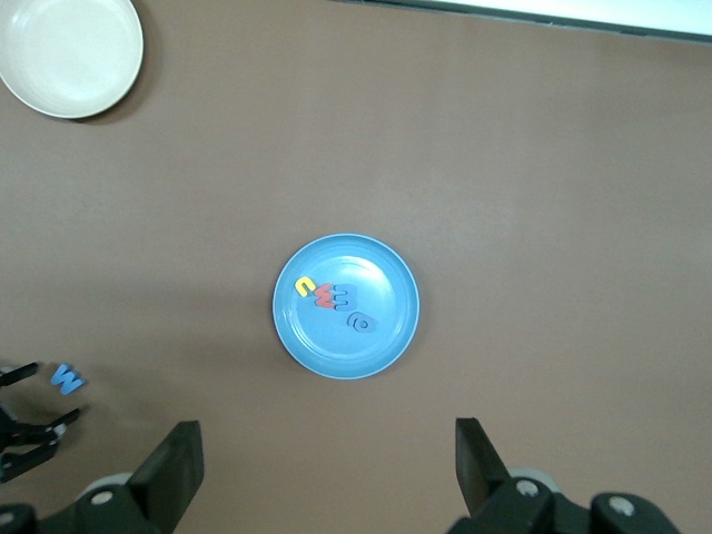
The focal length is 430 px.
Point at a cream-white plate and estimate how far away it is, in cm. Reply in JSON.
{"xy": [69, 51], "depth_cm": 57.6}
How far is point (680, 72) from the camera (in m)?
0.594
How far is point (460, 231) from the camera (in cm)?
60.0
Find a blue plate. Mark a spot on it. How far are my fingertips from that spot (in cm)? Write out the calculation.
Where the fingertips would meet: at (330, 425), depth ≈ 16.4 cm
Blue plate: at (344, 347), depth ≈ 60.0 cm
Ahead = object depth - fingertip depth = 60.0 - 16.4 = 43.6 cm
Right of the fingertips ≈ -0.9 cm
Down from the fingertips ≈ 5.0 cm
Total distance = √(ahead² + right² + down²) = √(43.6² + (-0.9)² + 5.0²) = 43.9 cm
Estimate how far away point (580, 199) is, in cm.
59.9
